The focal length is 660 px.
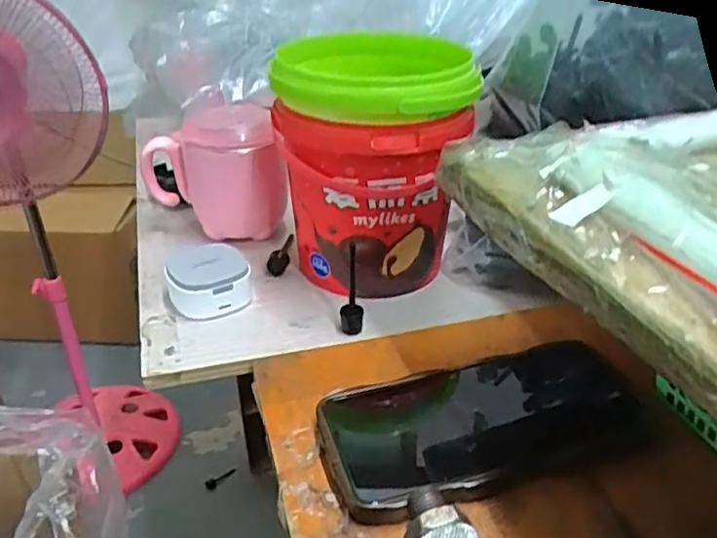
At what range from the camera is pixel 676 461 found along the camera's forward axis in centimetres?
32.9

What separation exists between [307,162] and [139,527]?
37.30 inches

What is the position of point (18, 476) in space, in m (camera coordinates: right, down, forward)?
(-0.359, 0.218, 0.696)

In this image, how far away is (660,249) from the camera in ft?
0.747

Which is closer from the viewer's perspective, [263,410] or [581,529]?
[581,529]

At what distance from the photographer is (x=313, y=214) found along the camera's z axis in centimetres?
44.3

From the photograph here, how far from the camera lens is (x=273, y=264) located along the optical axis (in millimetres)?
480

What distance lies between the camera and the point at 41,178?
1.096m

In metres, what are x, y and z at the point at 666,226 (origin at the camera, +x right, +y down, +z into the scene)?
(0.108, -0.015, 0.231)

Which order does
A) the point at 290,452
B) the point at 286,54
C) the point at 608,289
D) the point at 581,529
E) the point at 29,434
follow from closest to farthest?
1. the point at 608,289
2. the point at 581,529
3. the point at 290,452
4. the point at 286,54
5. the point at 29,434

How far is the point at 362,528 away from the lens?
29.7 centimetres

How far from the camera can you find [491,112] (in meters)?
0.506

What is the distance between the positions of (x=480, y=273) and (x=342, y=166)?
14.0 cm

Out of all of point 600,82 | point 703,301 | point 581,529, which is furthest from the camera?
point 600,82

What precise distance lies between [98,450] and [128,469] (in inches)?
23.00

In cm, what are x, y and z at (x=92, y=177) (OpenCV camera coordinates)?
(-60.7, -20.7, 150.5)

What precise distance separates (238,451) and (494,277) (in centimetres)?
90.7

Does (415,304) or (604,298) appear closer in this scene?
(604,298)

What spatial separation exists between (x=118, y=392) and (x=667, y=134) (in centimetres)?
127.8

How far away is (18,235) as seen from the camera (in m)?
1.348

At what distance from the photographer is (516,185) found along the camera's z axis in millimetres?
288

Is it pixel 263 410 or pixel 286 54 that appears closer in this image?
pixel 263 410

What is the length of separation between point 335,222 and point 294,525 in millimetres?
195
